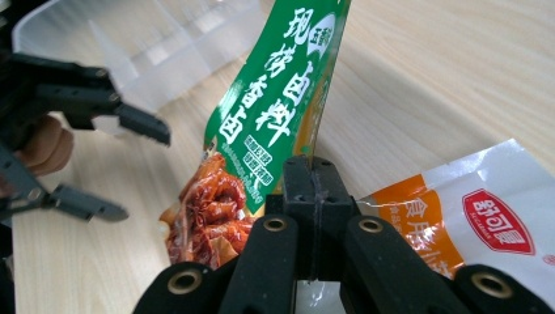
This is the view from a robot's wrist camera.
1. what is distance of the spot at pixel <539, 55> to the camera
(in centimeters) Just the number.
22.8
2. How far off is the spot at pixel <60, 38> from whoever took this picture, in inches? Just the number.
12.8
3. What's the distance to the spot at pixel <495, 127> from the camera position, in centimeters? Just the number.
21.0
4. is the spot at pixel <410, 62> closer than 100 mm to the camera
No
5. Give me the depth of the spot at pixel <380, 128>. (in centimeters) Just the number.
23.5
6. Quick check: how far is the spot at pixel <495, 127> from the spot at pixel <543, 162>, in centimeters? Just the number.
3.7
